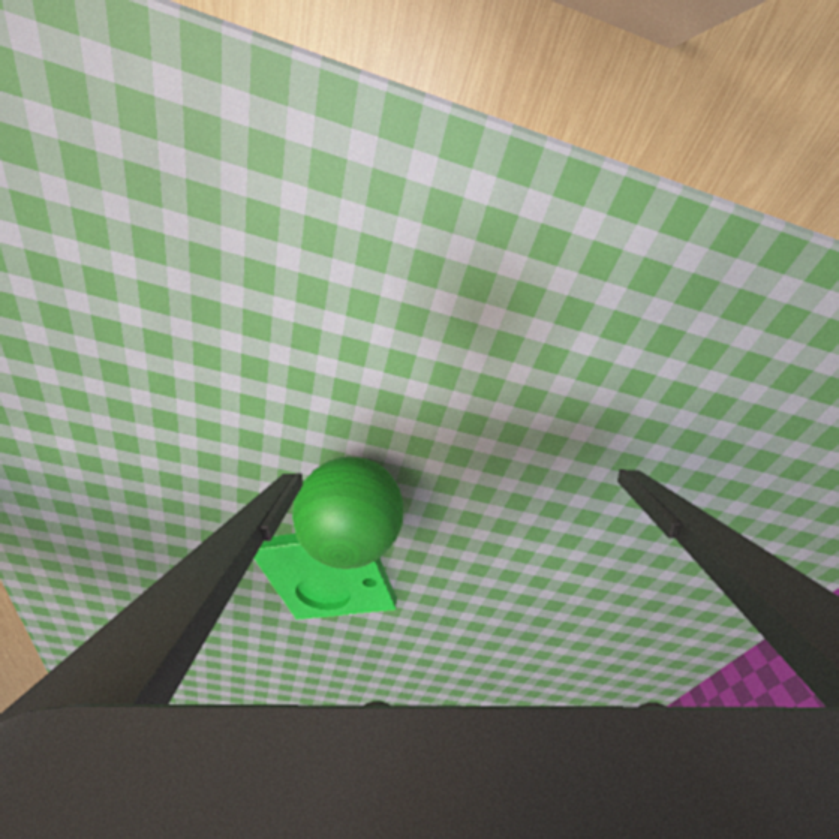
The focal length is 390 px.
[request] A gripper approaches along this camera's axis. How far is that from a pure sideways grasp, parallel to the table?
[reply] 57 deg
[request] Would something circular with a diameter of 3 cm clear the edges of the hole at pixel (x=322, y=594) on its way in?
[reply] yes
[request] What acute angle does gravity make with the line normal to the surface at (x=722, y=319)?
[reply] 0 deg
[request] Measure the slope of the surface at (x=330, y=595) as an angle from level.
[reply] 2 deg
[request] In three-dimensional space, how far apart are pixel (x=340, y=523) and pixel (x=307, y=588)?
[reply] 16 cm
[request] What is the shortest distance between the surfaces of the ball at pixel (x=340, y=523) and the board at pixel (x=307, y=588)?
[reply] 2 cm
